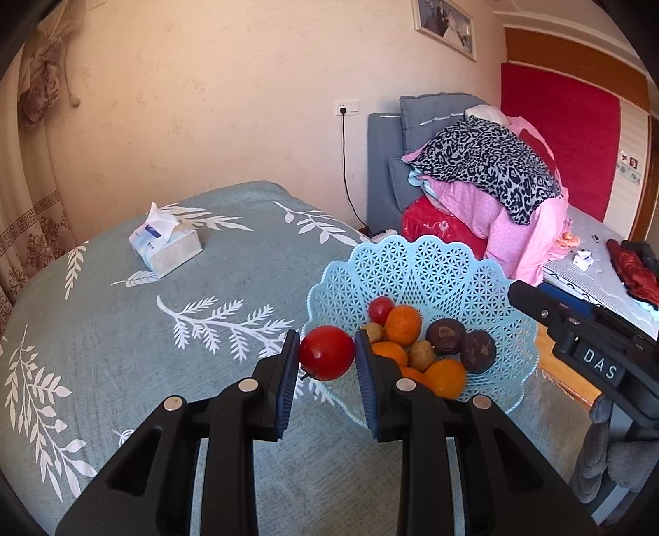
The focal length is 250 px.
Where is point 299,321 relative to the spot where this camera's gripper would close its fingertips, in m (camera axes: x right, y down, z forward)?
(-0.030, 0.019, 0.145)

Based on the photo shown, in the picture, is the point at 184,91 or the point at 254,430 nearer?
the point at 254,430

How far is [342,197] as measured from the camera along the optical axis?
5.150 ft

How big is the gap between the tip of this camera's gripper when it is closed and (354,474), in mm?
120

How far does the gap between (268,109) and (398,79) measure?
977 mm

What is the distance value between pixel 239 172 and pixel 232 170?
35 mm

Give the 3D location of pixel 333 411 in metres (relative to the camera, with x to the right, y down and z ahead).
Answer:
(0.006, 0.118, 0.193)

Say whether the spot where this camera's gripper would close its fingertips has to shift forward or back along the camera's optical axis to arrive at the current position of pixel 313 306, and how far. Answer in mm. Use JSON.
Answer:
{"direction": "forward", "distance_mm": 95}

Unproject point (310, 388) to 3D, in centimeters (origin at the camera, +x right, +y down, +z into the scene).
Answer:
(-1.4, 10.4, 21.2)

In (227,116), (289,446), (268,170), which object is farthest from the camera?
(268,170)

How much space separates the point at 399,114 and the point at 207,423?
5.806ft

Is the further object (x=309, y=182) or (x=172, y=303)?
(x=309, y=182)

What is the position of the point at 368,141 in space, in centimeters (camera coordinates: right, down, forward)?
(26.7, -83.0, 144.1)

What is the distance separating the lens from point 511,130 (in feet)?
4.814

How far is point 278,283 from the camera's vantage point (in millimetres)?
325

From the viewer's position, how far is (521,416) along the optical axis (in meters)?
0.150

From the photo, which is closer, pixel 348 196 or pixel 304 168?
pixel 304 168

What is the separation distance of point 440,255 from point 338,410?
200mm

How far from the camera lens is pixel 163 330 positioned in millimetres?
258

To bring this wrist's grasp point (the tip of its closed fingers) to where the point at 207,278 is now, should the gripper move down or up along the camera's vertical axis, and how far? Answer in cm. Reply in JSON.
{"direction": "up", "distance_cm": 2.6}

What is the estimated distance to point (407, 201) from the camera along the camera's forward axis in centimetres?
145.3

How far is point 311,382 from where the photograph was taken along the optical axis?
0.217 meters

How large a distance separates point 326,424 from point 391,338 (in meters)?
0.095

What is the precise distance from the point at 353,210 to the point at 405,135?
602 millimetres

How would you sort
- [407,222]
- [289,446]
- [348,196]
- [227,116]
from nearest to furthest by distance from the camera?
[289,446], [227,116], [407,222], [348,196]

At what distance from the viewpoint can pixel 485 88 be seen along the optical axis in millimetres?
1910

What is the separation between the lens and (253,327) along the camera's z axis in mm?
268
